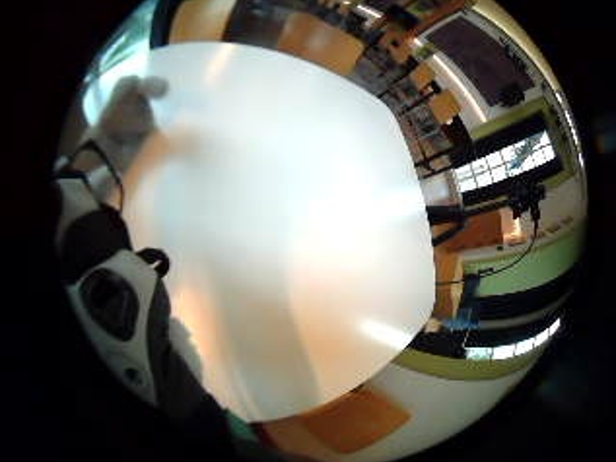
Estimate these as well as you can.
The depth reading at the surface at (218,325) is 5.4 in.
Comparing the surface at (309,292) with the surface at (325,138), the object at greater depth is the surface at (325,138).
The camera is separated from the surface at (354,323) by 8.4 in.
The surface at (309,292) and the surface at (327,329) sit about 2.7 in from each other.
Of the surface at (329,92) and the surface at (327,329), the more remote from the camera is the surface at (329,92).
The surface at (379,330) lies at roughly 9.3 in from the camera.
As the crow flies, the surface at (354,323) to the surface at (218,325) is 7.9 in.
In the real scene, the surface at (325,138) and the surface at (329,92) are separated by 6.4 in, point to point.
